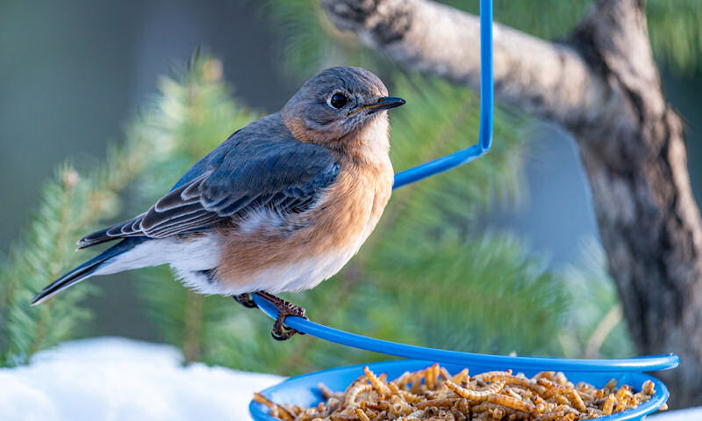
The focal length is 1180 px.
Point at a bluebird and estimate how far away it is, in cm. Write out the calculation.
Location: (268, 201)
Opposite edges: (32, 301), (403, 101)
Apparent size = √((403 - 32)² + (301 - 101)²) = 421 px
Actual size ≈ 15.5 cm
Distance from the camera = focal length · actual size / apparent size = 1180 · 15.5 / 421 = 43.4 cm
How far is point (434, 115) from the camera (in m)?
0.494
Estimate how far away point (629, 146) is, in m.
0.515
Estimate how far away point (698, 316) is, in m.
0.513
